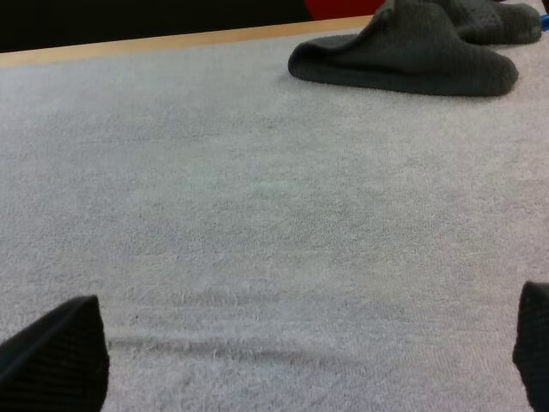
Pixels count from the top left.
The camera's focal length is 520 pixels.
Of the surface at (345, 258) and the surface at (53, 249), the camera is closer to the surface at (345, 258).
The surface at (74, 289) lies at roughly 44.2 cm from the camera.
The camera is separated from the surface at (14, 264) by 48.0 cm.
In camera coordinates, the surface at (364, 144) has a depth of 49.7 cm.
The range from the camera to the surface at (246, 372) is 35.6 cm.
